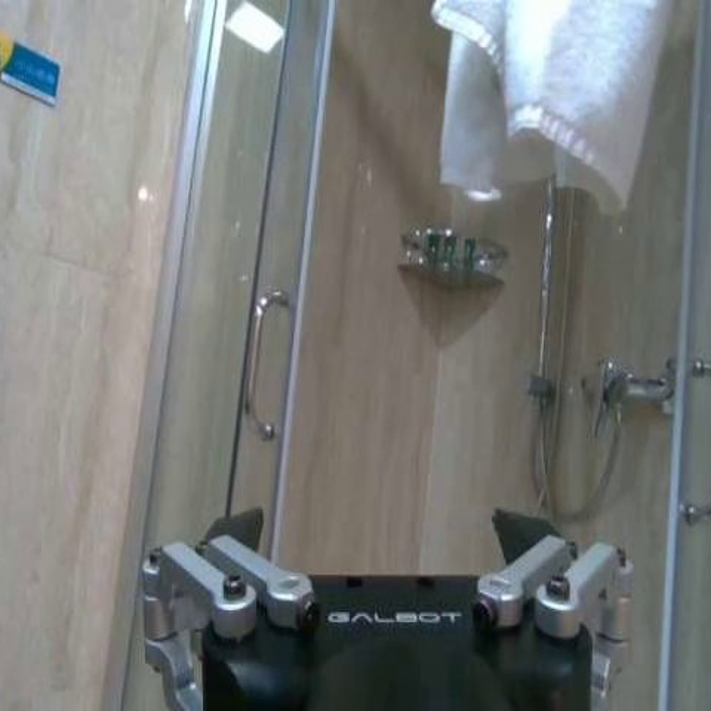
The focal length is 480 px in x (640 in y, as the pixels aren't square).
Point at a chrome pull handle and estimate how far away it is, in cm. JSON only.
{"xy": [702, 369], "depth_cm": 60.6}
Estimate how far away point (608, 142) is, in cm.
45.6
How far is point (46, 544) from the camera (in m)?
0.875
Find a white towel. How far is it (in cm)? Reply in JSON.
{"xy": [551, 77], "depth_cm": 44.8}
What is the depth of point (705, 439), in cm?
59.3
